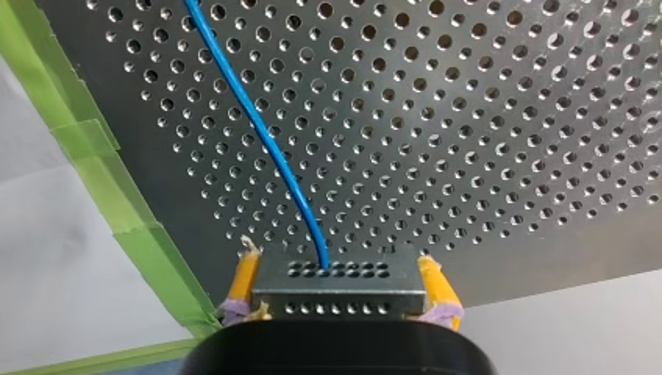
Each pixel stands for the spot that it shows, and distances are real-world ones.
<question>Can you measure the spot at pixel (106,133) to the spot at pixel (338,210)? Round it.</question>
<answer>~17 cm</answer>
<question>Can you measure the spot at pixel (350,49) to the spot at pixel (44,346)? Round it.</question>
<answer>~41 cm</answer>
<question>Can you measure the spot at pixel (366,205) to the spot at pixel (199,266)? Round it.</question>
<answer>~15 cm</answer>
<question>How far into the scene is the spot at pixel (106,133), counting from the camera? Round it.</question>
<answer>~32 cm</answer>
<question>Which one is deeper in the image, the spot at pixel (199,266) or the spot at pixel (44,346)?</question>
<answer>the spot at pixel (44,346)</answer>
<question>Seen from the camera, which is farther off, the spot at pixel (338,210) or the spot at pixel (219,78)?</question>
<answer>the spot at pixel (338,210)</answer>
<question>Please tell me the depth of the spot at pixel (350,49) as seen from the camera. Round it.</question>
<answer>~28 cm</answer>
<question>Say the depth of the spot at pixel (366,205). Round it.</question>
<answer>~34 cm</answer>
